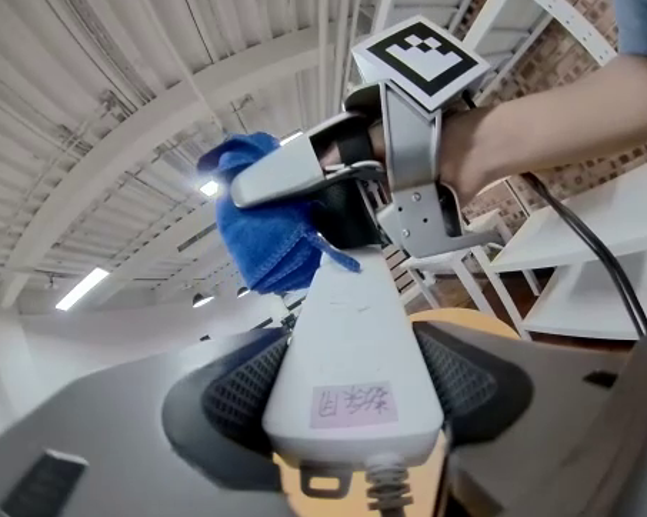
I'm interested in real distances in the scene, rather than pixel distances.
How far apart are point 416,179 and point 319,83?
8.281 feet

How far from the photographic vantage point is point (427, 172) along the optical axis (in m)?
0.098

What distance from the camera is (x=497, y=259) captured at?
3.262ft

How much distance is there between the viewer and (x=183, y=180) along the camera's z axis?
2.356 meters

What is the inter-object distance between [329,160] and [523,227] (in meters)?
1.537

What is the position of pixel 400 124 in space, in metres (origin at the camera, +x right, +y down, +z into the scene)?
(0.038, -0.066, 0.091)

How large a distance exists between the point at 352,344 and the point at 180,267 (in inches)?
200.28

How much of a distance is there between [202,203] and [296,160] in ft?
11.412

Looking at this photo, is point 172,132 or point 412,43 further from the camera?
point 172,132

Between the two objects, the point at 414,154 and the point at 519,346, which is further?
the point at 414,154

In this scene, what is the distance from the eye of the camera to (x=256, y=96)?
1.775 m

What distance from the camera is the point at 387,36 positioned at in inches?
3.18

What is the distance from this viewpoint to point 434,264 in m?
1.419

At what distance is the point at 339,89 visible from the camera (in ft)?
6.490

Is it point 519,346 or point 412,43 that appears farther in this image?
point 412,43

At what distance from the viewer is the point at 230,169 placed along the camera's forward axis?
0.470ft

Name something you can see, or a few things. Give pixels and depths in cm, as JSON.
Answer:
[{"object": "power strip", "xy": [353, 353], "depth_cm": 8.2}, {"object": "cloth", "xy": [254, 230], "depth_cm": 14.4}]

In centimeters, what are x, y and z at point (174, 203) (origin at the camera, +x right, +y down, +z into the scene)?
(-207.5, -69.2, 264.7)
